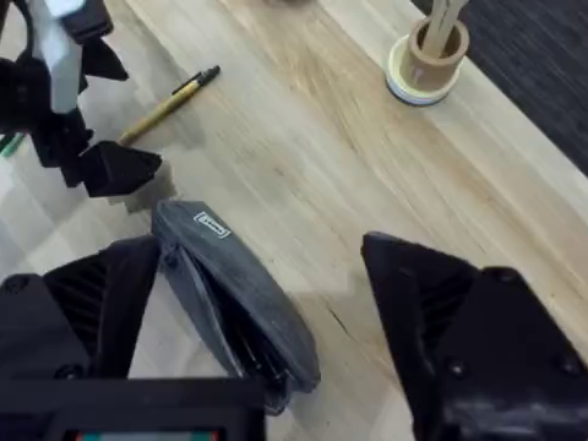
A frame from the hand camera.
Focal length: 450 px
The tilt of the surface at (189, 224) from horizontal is 66°.
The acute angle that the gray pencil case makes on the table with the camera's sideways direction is 51°.
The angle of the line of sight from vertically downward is 10°.
